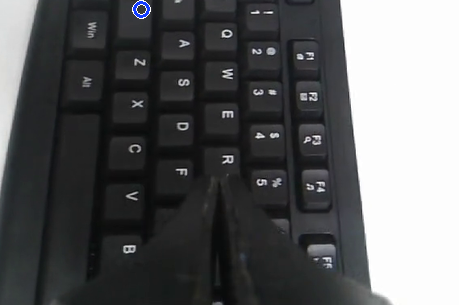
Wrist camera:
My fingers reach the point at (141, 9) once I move 3.2 centimeters to the left, 5.6 centimeters up and 7.8 centimeters forward.
